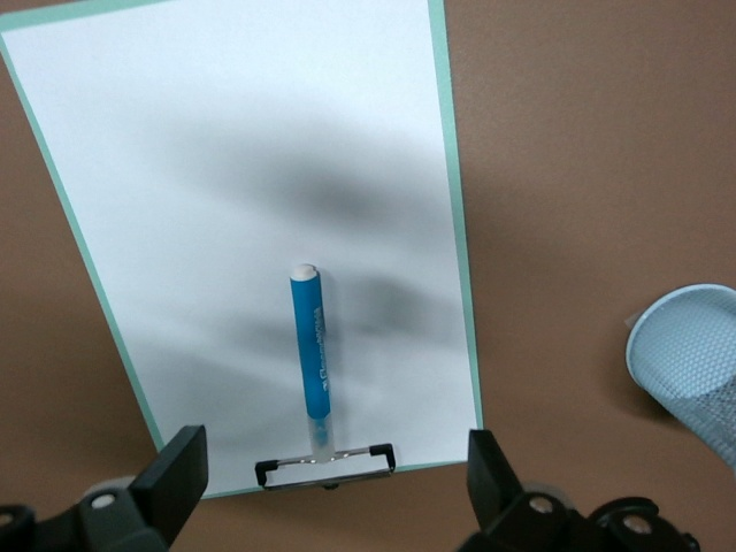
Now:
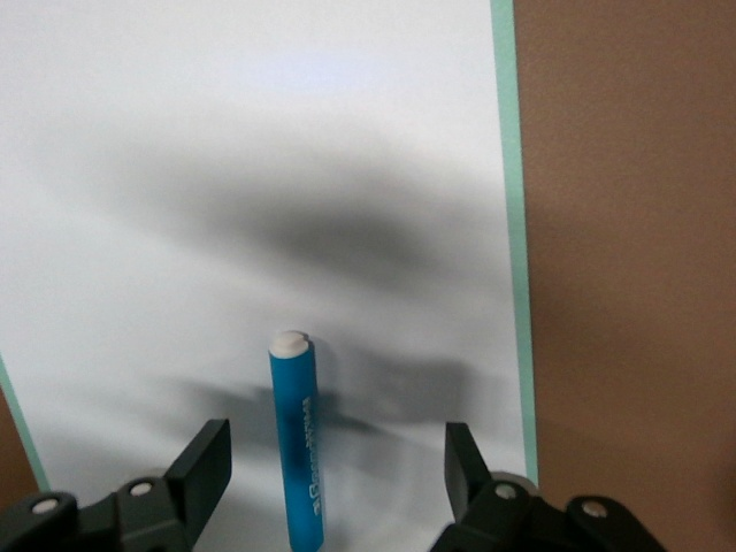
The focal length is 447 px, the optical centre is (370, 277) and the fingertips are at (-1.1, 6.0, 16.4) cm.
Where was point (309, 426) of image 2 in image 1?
[319, 328]
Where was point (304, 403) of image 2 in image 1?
[315, 312]
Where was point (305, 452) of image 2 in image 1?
[316, 347]
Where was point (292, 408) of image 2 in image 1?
[306, 317]
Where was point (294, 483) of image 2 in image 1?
[309, 369]
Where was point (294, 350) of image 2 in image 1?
[307, 275]
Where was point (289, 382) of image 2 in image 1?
[304, 299]
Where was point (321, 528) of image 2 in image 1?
[328, 400]
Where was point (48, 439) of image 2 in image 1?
[138, 348]
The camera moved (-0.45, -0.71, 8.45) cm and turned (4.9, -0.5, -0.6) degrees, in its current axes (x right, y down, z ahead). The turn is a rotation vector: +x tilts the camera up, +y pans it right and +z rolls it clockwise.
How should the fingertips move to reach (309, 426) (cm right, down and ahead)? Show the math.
Match in image 1: (319, 328)
Lens distortion: small
With the camera's turn undone = (319, 328) rotated by (-4.9, 0.5, 0.6) degrees = (322, 367)
Parallax in y = 367 - 426 = -59 px
Pixels from centre = 367 - 277 = 90 px
Depth = (focal length × move down - pixels from centre × move ahead) / parallax = (447 × (-0.71) - 90 × 8.45) / (-59) = (-317.37 - 760.5) / (-59) = -1077.87 / (-59) = 18.3 cm
Right of the camera = (x - centre x) × depth / focal length = (309 - 370) × 18.3 / 447 = -2.5 cm
Down from the camera = (y - centre y) × depth / focal length = (426 - 277) × 18.3 / 447 = 6.1 cm
Offset = (right, down, depth) - fingertips = (-2.5, 6.1, 18.3) - (-1.1, 6.0, 16.4) = (-1.4, 0.1, 1.9) cm
Would closing now pinch that exact spot? no
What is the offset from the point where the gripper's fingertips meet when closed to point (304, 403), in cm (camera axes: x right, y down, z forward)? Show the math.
Match in image 1: (315, 312)
Lens distortion: small
With the camera's turn undone = (315, 312) rotated by (-4.9, 0.5, 0.6) degrees = (318, 350)
Parallax in y = 350 - 403 = -53 px
Pixels from centre = 350 - 277 = 73 px
Depth = (focal length × move down - pixels from centre × move ahead) / parallax = (447 × (-0.71) - 73 × 8.45) / (-53) = (-317.37 - 616.85) / (-53) = -934.22 / (-53) = 17.6 cm
Right of the camera = (x - centre x) × depth / focal length = (304 - 370) × 17.6 / 447 = -2.6 cm
Down from the camera = (y - centre y) × depth / focal length = (403 - 277) × 17.6 / 447 = 5.0 cm
Offset = (right, down, depth) - fingertips = (-2.6, 5.0, 17.6) - (-1.1, 6.0, 16.4) = (-1.5, -1.0, 1.2) cm
Would closing now pinch that exact spot? maybe
